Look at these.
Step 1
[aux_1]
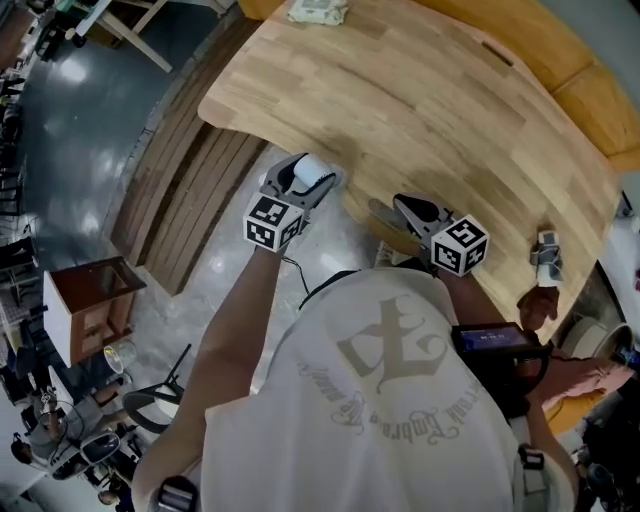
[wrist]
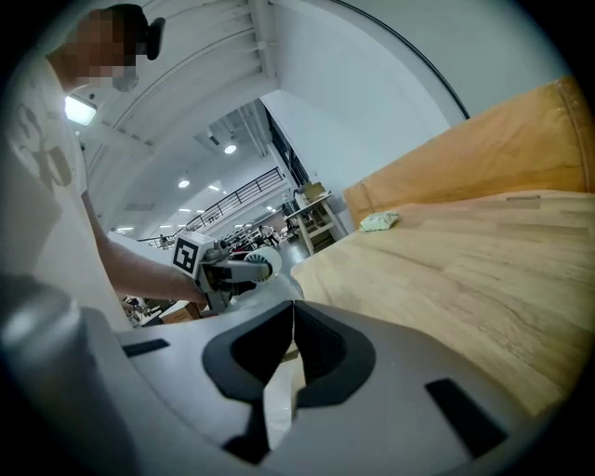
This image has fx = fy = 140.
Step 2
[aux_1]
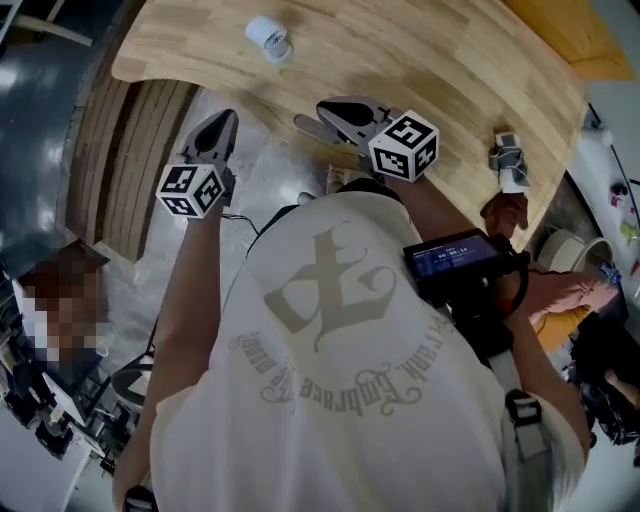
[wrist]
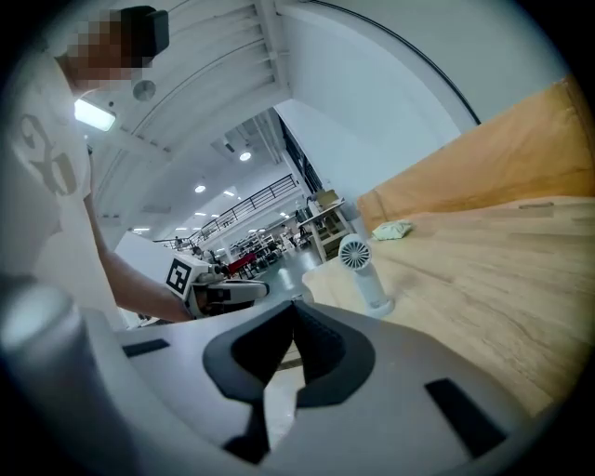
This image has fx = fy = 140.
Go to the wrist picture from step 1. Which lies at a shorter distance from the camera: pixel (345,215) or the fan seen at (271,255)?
The fan seen at (271,255) is closer to the camera.

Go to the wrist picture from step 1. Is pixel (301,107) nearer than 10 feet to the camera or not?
Yes.

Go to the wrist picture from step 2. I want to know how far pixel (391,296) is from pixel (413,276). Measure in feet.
0.3 feet or so.

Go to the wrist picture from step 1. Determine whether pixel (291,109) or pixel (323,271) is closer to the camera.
Closer: pixel (323,271)

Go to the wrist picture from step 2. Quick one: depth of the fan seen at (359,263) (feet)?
It's about 0.8 feet away.

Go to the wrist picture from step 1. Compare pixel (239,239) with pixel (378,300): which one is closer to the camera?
Pixel (378,300) sits closer.

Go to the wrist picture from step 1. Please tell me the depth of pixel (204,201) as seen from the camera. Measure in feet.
Roughly 16.5 feet.

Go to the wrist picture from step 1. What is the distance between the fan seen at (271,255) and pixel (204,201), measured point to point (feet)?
Best guess: 20.2 feet.

